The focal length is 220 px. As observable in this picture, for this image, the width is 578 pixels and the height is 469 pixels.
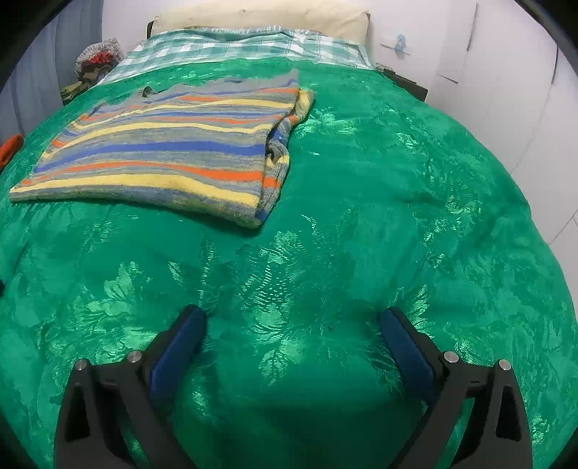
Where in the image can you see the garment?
(169, 152)

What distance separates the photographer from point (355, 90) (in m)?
0.273

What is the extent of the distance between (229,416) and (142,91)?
428 mm

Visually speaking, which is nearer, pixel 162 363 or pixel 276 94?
pixel 162 363

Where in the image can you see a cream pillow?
[260, 18]

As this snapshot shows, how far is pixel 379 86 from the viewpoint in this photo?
1.190ft

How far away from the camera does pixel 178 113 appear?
0.537ft

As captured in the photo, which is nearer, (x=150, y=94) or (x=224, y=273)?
(x=224, y=273)

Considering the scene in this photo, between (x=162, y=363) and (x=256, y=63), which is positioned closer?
(x=162, y=363)

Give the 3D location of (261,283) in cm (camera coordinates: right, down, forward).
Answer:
(-1.5, 1.7, 10.7)

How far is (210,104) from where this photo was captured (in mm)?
181

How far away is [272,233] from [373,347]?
0.079 meters

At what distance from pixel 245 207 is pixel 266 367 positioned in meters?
0.079

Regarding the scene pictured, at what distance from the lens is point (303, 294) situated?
0.105m

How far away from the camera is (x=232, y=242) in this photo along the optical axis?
117 mm

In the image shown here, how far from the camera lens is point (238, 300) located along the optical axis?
0.339 feet

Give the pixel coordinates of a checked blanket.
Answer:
(231,47)

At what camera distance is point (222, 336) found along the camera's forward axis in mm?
94

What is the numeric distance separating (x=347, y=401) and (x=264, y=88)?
294 mm

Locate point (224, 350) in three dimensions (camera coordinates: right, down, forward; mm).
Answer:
(-31, 47, 90)
